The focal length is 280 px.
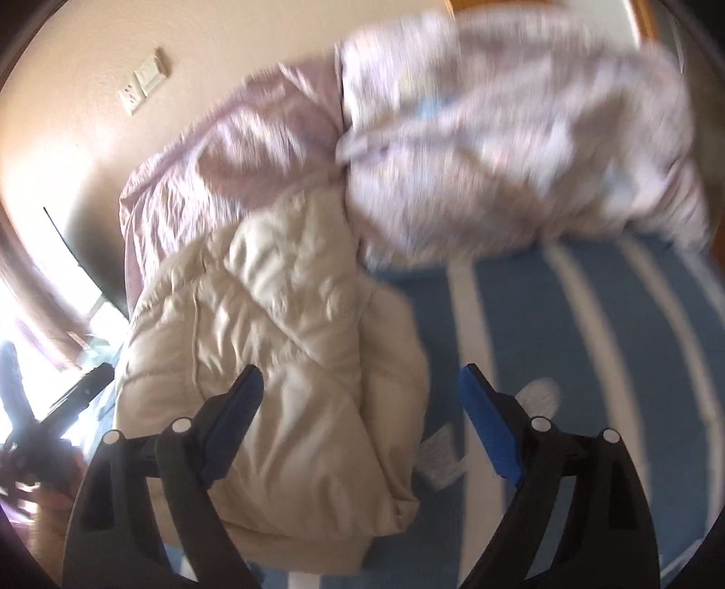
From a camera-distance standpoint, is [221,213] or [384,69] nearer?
[384,69]

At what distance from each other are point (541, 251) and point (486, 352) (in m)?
0.16

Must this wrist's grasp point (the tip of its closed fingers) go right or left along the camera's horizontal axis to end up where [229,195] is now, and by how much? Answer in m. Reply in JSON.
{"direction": "left", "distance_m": 0.186}

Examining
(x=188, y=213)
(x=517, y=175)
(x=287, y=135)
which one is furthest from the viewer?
(x=188, y=213)

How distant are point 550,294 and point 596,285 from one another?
6.6cm

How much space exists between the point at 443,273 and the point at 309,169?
0.751 ft

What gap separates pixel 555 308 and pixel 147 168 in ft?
2.30

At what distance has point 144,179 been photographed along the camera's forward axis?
1.337ft

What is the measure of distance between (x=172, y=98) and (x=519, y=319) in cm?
71.0

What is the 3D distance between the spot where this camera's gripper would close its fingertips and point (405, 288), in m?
0.20

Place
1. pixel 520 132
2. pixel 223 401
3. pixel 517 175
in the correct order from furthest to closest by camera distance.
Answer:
pixel 517 175 > pixel 520 132 > pixel 223 401

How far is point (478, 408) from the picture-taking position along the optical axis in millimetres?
87

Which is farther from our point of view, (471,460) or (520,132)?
(520,132)

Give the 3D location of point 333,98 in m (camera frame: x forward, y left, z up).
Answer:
(0.317, 0.039, 0.277)

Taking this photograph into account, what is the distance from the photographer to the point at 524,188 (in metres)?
0.27

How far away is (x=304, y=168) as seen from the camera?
1.161 ft

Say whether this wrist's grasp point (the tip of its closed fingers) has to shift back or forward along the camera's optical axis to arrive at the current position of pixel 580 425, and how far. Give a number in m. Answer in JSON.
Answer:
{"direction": "forward", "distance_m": 0.026}

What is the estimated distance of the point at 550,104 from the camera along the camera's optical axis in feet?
0.64

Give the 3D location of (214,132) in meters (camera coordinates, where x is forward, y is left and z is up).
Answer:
(0.343, 0.235, 0.261)

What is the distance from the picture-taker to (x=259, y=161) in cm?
34.6

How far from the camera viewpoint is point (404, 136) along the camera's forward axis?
0.957 ft

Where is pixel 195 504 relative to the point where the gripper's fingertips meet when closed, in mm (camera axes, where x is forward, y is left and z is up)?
(-90, 37, -9)

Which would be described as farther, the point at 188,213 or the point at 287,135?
the point at 188,213

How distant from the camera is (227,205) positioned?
1.140 ft

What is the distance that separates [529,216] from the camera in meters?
0.30

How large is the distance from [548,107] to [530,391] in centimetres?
29.0

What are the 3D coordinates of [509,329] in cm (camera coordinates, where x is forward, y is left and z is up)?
(24.0, -14.3, -3.2)
